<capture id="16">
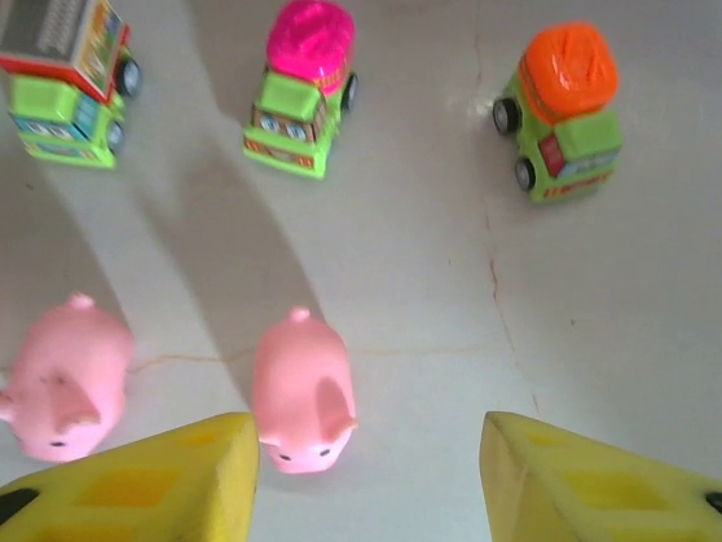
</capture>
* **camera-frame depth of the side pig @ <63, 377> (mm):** 144
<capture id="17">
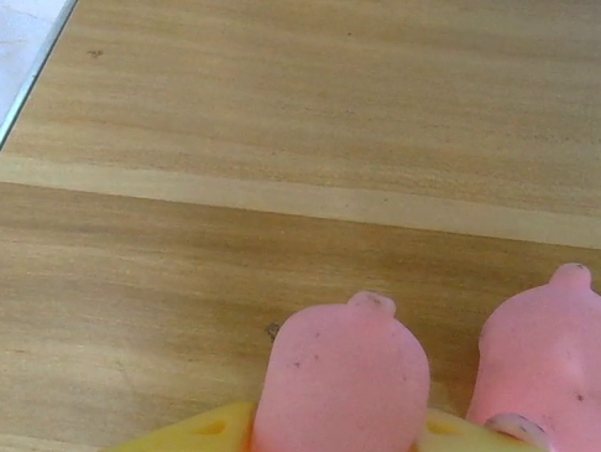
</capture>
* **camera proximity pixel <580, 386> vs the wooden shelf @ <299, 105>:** pixel <580, 386>
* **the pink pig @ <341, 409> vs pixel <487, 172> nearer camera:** pink pig @ <341, 409>
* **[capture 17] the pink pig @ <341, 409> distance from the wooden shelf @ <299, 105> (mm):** 92
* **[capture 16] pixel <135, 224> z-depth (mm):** 177
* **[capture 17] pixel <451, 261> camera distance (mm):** 117
